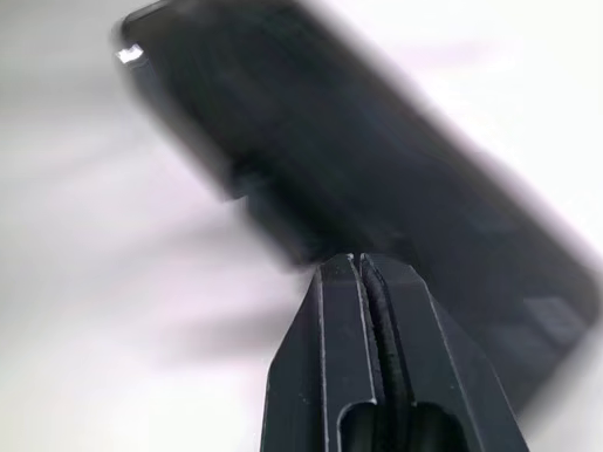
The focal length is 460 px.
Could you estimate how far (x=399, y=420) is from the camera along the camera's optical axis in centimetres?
6.0

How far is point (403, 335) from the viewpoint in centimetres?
6.6

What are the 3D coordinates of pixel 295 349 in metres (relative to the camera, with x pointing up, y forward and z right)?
(-0.018, 0.066, -0.001)

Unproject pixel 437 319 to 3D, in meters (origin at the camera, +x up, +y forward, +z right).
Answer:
(-0.014, 0.069, 0.020)

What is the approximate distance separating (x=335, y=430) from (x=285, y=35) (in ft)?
0.417

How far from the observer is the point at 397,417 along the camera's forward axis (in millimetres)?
60

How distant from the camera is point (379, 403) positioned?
59 mm

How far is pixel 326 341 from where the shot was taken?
6.6 centimetres

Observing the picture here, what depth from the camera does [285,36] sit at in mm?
149

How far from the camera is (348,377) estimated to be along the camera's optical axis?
6.1 cm

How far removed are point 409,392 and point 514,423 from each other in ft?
0.044

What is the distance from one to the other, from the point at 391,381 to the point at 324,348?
0.033 ft

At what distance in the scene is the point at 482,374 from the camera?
2.44 inches

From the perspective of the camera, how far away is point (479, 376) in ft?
0.202

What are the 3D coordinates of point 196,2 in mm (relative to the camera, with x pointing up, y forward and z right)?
(71, 149, -34)
